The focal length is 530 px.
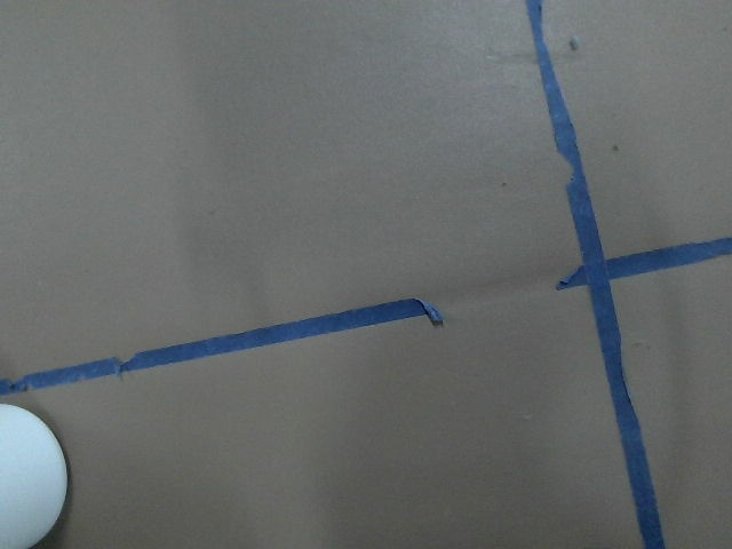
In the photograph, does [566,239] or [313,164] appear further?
[313,164]

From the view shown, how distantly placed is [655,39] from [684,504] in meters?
0.227

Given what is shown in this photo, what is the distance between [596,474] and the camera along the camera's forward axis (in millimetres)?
259

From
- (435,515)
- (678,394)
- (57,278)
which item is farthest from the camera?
(57,278)

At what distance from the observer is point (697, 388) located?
0.253 m

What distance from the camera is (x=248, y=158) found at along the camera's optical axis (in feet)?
0.984

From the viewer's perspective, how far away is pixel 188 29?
310mm

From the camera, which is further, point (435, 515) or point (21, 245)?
point (21, 245)

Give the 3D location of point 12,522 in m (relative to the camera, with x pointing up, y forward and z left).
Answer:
(-0.130, 0.274, 0.185)

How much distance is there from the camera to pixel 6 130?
13.08 inches

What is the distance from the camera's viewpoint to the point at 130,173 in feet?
1.031

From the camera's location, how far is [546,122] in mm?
269

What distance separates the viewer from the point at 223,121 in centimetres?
30.4

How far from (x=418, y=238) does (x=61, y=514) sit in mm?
270

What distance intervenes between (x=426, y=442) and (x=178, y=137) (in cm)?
22.1

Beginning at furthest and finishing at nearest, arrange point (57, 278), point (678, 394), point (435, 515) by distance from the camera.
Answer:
point (57, 278) > point (435, 515) > point (678, 394)

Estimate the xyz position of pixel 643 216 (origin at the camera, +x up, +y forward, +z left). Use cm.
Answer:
(2.7, 25.9, -13.5)

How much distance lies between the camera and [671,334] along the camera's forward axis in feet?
0.838

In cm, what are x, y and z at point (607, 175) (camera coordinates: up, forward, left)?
(4.8, 26.3, -11.9)

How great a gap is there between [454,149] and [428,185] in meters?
0.023

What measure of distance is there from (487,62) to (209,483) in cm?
27.5

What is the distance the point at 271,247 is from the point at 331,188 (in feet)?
0.154
